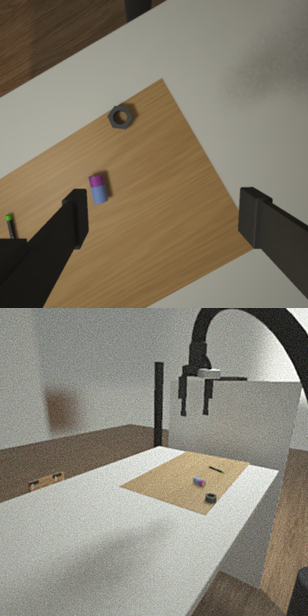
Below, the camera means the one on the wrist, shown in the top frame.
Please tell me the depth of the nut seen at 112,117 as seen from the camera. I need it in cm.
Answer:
around 38.0 cm
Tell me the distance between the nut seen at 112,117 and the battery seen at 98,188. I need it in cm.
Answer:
around 12.9 cm
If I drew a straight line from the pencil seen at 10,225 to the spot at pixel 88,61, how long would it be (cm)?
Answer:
around 34.0 cm
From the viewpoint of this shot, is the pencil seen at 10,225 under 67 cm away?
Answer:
yes
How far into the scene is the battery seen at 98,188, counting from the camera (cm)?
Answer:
around 38.6 cm
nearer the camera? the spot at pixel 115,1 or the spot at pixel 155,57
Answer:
the spot at pixel 155,57
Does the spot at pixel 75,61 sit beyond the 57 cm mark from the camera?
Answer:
no
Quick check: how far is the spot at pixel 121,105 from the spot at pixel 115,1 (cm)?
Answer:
around 107.4 cm
